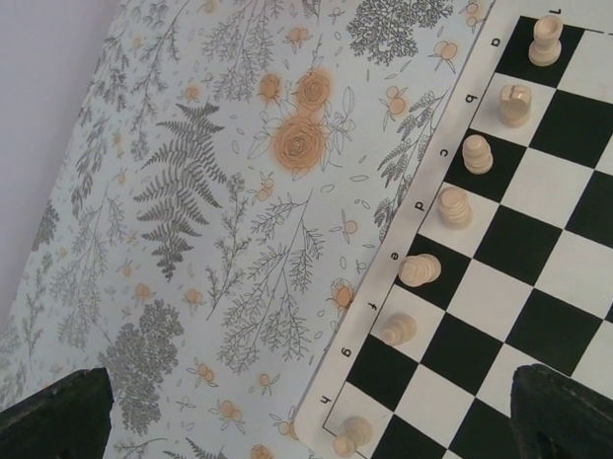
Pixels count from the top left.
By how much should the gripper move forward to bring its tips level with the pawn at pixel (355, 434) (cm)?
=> 12.6 centimeters.
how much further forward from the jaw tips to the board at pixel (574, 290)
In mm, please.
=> 132 millimeters.
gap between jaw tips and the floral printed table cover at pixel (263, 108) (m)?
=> 0.285 meters.
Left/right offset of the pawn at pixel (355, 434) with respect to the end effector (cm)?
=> Right: 3.2 centimeters.
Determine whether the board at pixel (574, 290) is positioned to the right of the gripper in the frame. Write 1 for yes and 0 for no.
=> 1
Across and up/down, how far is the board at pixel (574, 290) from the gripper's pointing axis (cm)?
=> Right: 14.9 centimeters, down: 5.7 centimeters.
